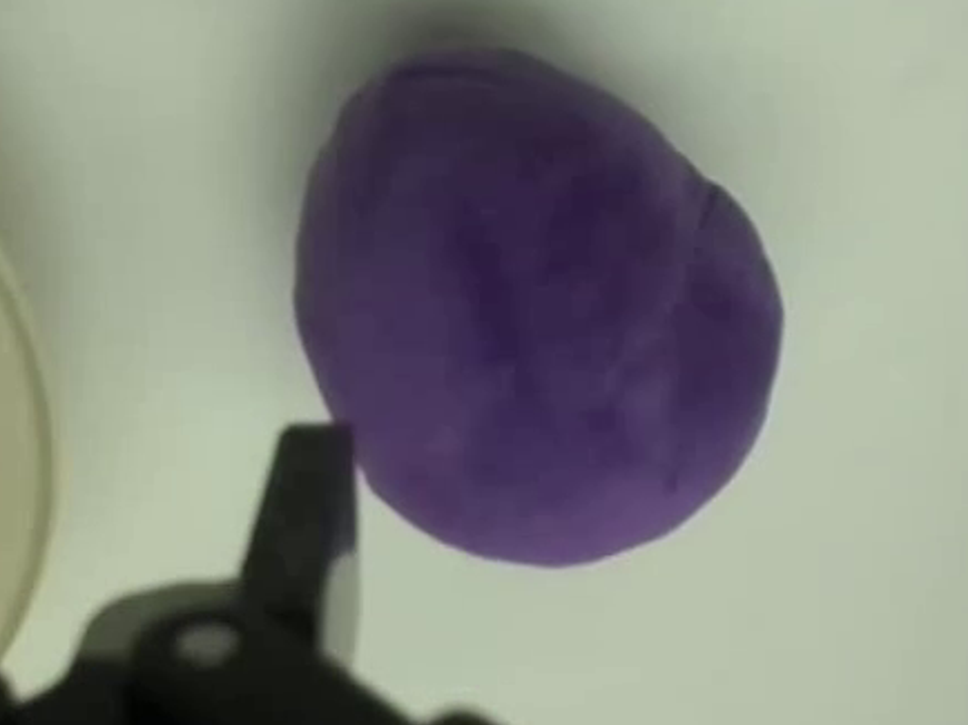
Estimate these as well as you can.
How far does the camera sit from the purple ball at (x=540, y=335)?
20.9 cm
